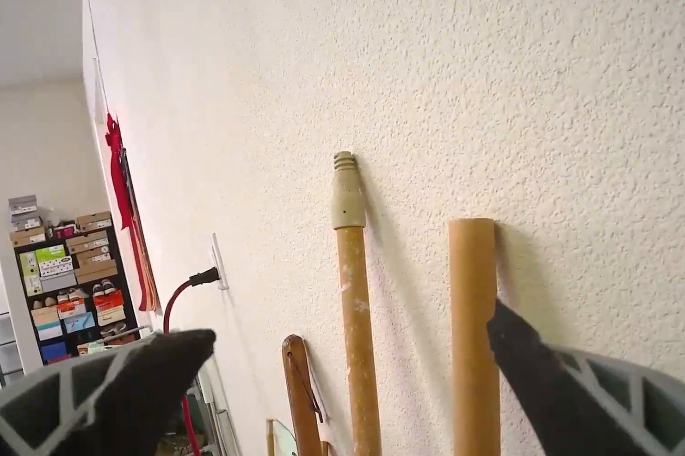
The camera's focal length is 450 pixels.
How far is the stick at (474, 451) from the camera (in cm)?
28.0
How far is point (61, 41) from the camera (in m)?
3.17
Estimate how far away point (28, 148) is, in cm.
340.8
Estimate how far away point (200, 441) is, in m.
1.26
